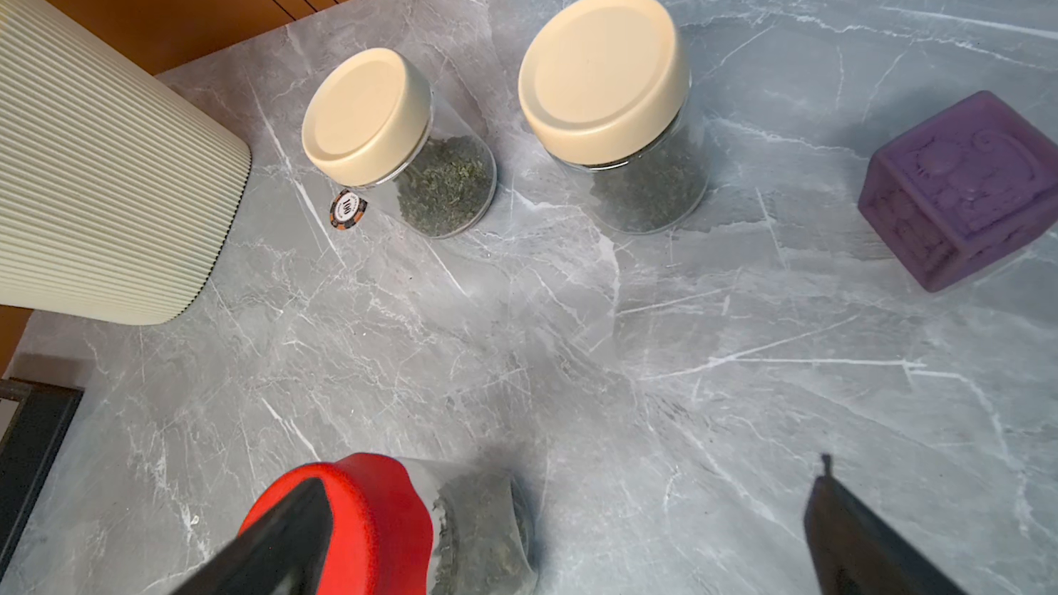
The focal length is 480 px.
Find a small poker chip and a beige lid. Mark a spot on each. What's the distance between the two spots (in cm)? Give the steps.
Small poker chip: pixel (346, 211), depth ~ 42.7 cm
Beige lid: pixel (603, 72), depth ~ 22.5 cm
Gap across the image ~ 22.0 cm
Depth gap = 42.7 - 22.5 = 20.2 cm
Distance = sqrt(gap across the image**2 + depth gap**2) = sqrt(22.0**2 + 20.2**2) = 29.9 cm
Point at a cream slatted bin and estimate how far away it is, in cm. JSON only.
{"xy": [70, 182], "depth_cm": 37.5}
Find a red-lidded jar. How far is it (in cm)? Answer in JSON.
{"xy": [427, 576], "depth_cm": 17.2}
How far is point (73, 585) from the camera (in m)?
0.390
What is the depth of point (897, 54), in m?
0.292
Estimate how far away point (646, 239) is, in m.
0.311
